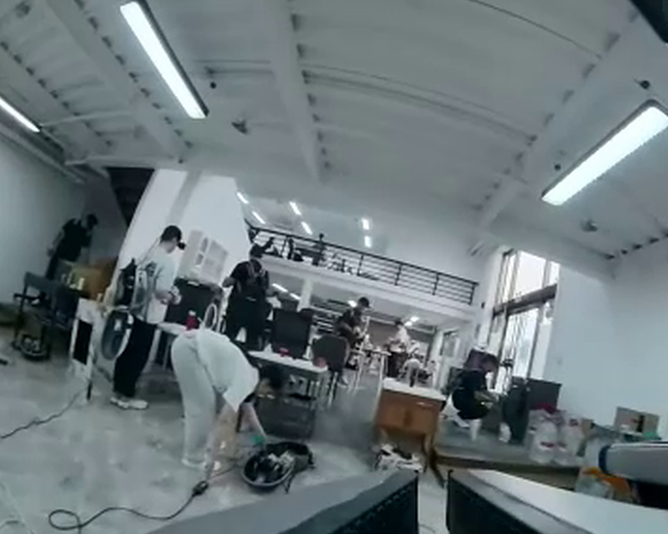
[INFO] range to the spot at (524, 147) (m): 1.98
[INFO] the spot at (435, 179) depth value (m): 3.05
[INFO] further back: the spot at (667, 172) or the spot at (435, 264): spot at (435, 264)
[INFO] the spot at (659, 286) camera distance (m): 1.81
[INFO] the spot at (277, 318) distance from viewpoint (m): 3.69
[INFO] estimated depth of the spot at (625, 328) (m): 2.18
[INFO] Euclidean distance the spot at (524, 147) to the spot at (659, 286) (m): 2.39
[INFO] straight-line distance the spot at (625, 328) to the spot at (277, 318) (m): 4.50
